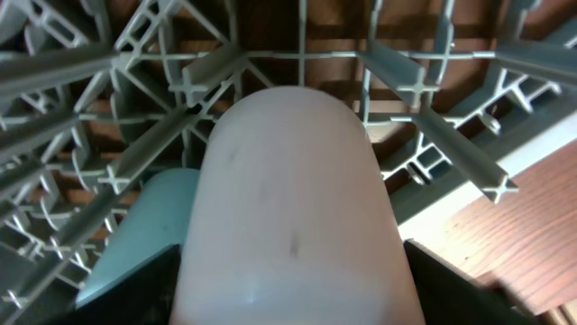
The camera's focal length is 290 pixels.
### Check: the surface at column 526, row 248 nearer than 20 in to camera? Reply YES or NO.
YES

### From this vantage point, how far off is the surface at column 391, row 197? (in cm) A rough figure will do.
The surface at column 391, row 197 sits about 22 cm away.

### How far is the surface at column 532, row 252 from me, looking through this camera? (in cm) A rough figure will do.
Roughly 24 cm from the viewpoint.

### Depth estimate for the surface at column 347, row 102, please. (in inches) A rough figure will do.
Roughly 7 in.

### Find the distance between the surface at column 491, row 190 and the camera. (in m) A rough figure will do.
Maybe 0.11 m.

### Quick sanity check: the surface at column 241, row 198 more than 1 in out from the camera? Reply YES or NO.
YES

